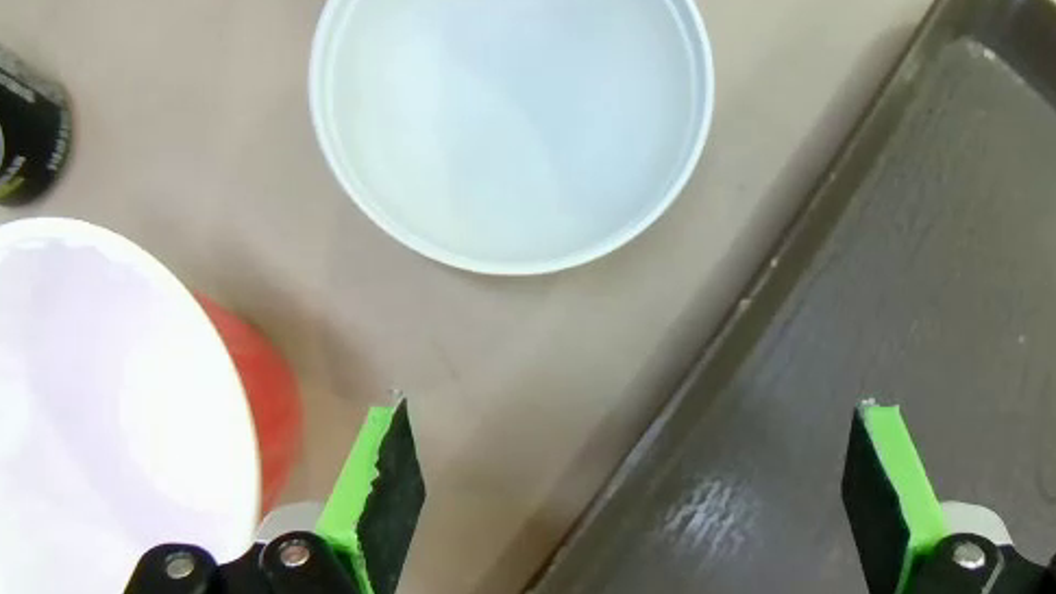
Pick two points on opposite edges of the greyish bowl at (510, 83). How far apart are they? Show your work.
True span ≈ 11.3 cm
Edge pixels: (310, 83), (713, 83)
Span in pixels = 713 - 310 = 403 px
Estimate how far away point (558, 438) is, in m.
0.25
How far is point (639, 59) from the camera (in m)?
0.25
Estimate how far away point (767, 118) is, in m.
0.27
